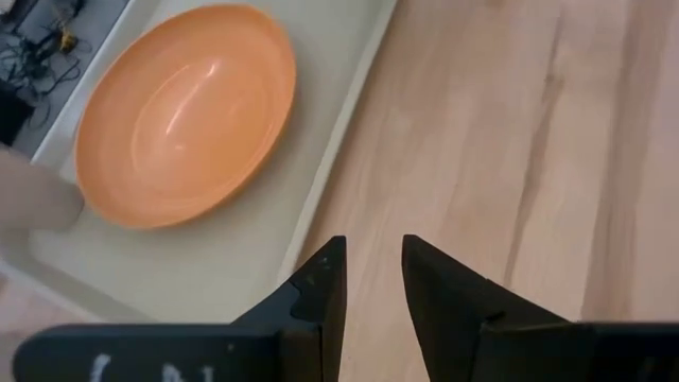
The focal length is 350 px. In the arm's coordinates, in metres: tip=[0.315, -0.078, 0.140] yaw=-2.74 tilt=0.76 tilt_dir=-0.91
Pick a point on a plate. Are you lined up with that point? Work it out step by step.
Plate: pixel (187, 110)
Where the gripper would land, going straight down: (408, 298)
Offset right in the image ≈ -0.223 m
Offset up in the image ≈ 0.201 m
Image right, in the arm's axes = (cos(yaw), sin(yaw)) = (cos(-2.74), sin(-2.74)) = (-0.920, -0.391)
Image up, in the arm's axes = (-sin(yaw), cos(yaw)) = (0.391, -0.920)
Move = offset right × image right + offset up × image up = -0.223 × (-0.920, -0.391) + 0.201 × (0.391, -0.920) = (0.284, -0.098) m
New position = tip + move = (0.315, -0.078) + (0.284, -0.098) = (0.599, -0.176) m
Length of the move = √(0.284² + (-0.098)²) = 0.300 m
Lined up (within 0.02 m)? 0.300 ≥ 0.02, so no
